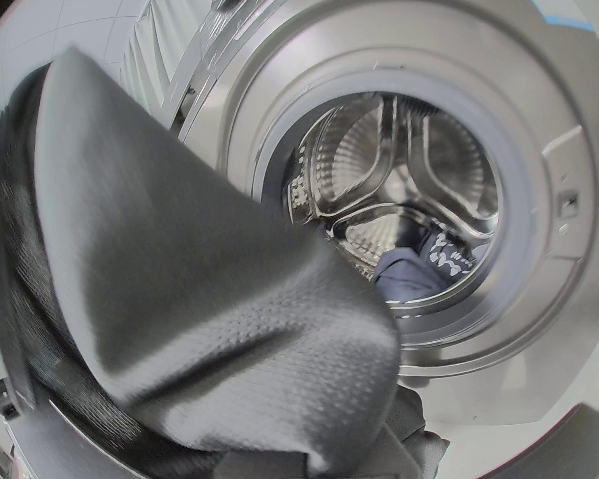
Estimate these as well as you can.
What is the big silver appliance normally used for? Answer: Washing clothes
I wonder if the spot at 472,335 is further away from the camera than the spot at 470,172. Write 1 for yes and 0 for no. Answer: 0
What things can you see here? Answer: Washing machine, grey fabric, dark blue fabric, pale curtain-like material, dark gripper parts
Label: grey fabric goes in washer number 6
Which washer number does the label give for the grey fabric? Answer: Number 6
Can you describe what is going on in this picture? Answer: A grey piece of fabric is held up close to the camera in front of an open front-loading washing machine. Some dark blue fabric with white markings lies inside the metal drum. Dark parts, probably the gripper's, show along the bottom edge.
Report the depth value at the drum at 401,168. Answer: Around 37.4 cm.
